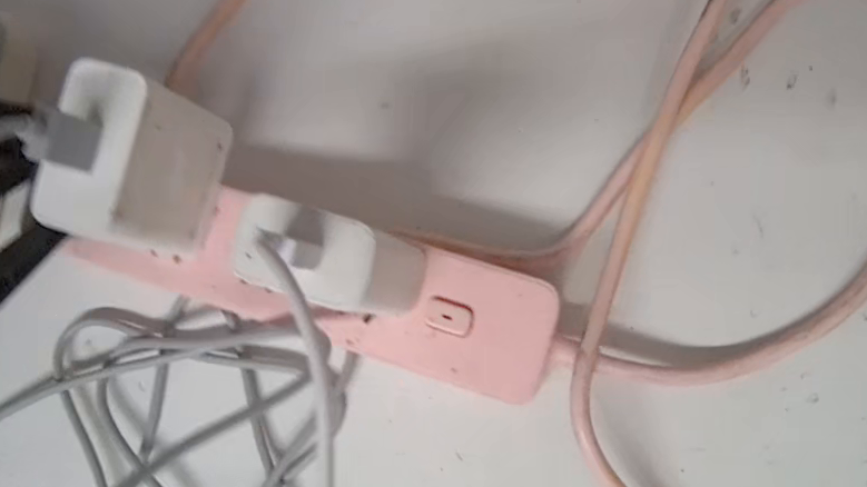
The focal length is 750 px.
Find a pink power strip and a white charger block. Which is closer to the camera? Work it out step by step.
Pink power strip: pixel (476, 333), depth ~ 28.0 cm
White charger block: pixel (143, 198), depth ~ 24.7 cm
Depths: 24.7 < 28.0
Closer: white charger block
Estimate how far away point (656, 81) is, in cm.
30.5
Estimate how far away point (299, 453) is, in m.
0.309
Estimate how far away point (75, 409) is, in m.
0.335
